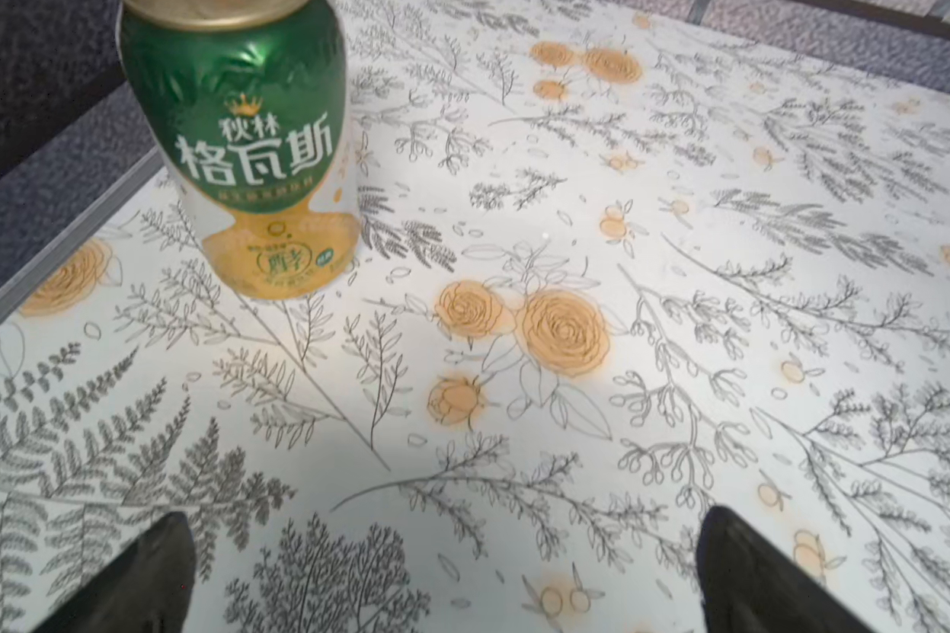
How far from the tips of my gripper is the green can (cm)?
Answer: 10.7 cm
